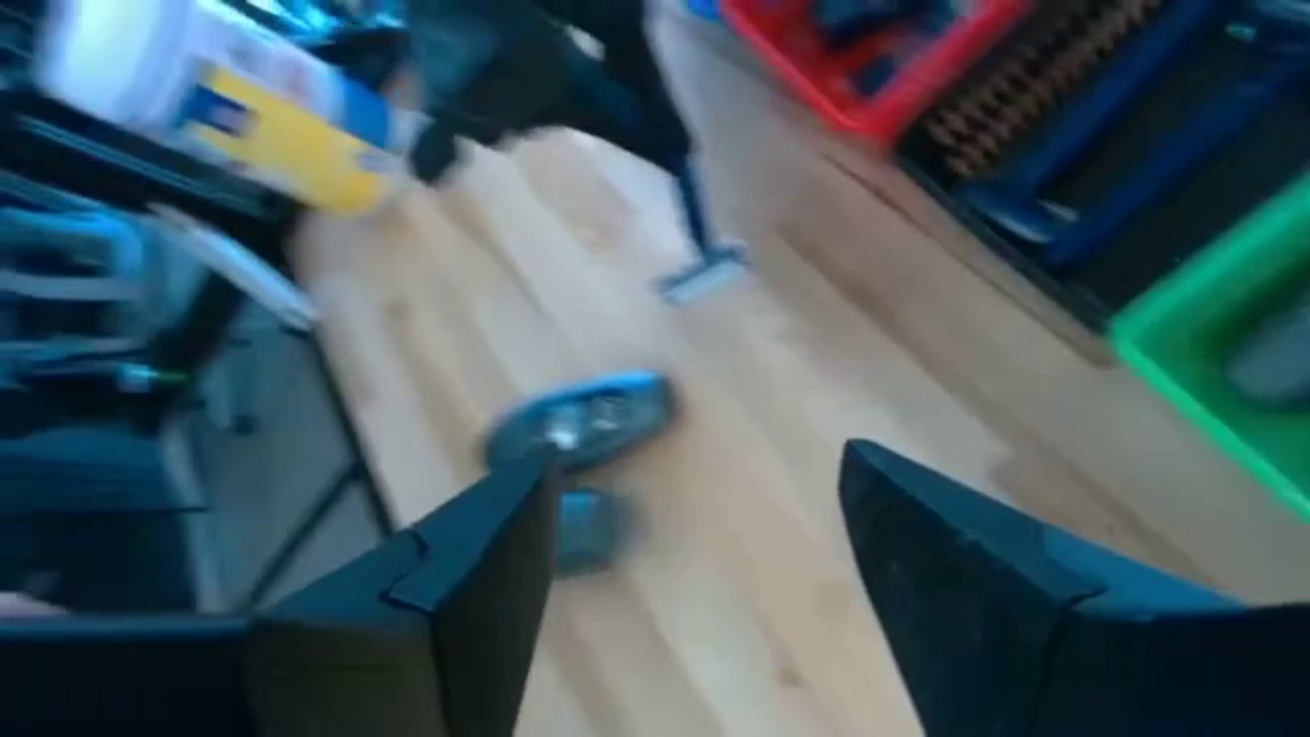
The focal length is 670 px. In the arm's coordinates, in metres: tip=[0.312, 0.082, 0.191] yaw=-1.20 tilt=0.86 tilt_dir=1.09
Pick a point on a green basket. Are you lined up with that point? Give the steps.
Green basket: pixel (1180, 328)
Going straight down, the gripper lands at: (985, 510)
Gap right in the image ≈ 0.070 m
Gap up in the image ≈ 0.054 m
Image right, in the arm's axes = (cos(yaw), sin(yaw)) = (cos(-1.20), sin(-1.20)) = (0.362, -0.932)
Image up, in the arm's axes = (-sin(yaw), cos(yaw)) = (0.932, 0.362)
Move = gap right × image right + gap up × image up = 0.070 × (0.362, -0.932) + 0.054 × (0.932, 0.362) = (0.076, -0.046) m
New position = tip + move = (0.312, 0.082) + (0.076, -0.046) = (0.388, 0.036) m
Length of the move = √(0.076² + (-0.046)²) = 0.089 m
Lined up (within 0.02 m)? 0.089 ≥ 0.02, so no
